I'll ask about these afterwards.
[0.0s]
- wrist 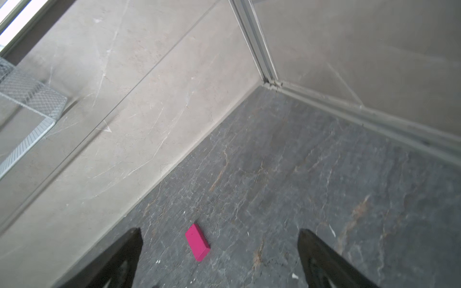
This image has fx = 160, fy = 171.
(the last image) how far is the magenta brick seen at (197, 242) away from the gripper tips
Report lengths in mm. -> 260 mm.
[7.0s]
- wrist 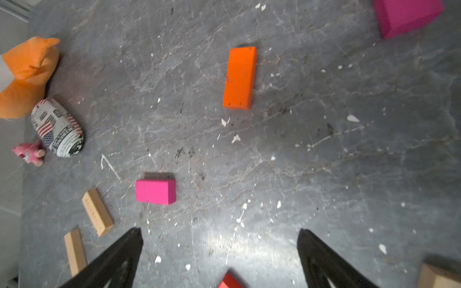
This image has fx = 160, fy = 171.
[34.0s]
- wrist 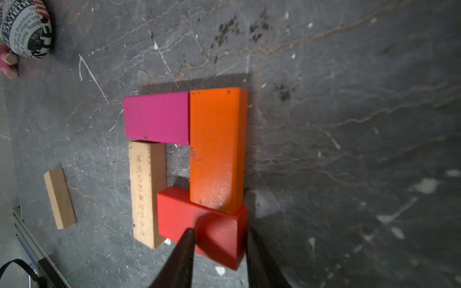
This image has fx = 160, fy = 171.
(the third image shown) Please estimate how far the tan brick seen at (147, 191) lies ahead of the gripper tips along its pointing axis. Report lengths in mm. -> 27 mm.
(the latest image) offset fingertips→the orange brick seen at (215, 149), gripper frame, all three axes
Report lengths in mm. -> 4 mm to the left, then 48 mm up, then 11 mm forward.
